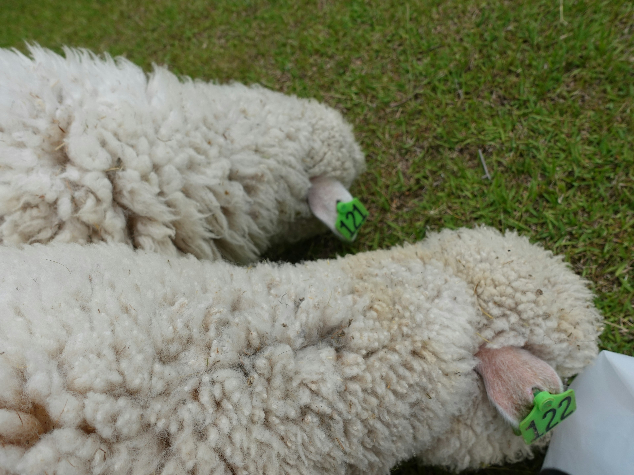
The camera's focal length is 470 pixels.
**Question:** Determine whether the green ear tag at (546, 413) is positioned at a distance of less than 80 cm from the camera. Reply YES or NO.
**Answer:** YES

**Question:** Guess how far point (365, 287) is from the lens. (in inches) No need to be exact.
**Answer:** 14 in

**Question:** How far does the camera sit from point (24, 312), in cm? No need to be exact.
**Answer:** 28 cm

